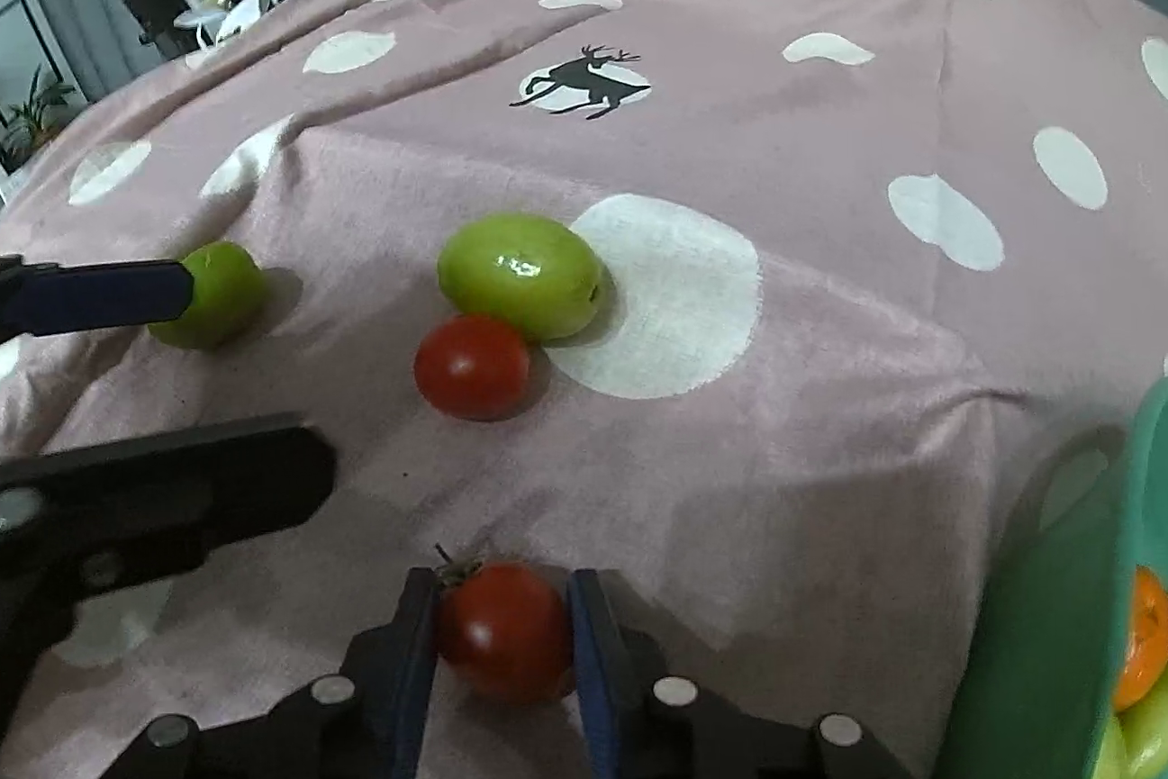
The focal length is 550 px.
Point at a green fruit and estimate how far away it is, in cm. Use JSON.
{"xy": [517, 267], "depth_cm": 14.6}
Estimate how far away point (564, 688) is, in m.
0.112
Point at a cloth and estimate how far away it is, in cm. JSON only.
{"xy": [892, 182], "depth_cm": 19.5}
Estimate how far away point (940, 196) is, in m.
0.189
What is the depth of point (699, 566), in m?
0.126
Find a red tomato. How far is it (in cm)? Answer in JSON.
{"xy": [472, 365], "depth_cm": 14.0}
